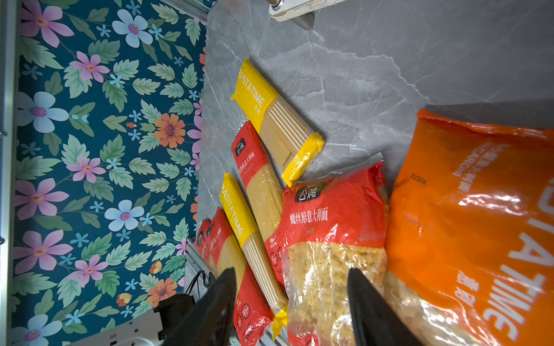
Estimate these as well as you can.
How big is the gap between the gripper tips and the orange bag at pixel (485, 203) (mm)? 140
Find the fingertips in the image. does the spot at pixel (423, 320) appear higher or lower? lower
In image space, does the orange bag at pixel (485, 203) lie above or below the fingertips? above
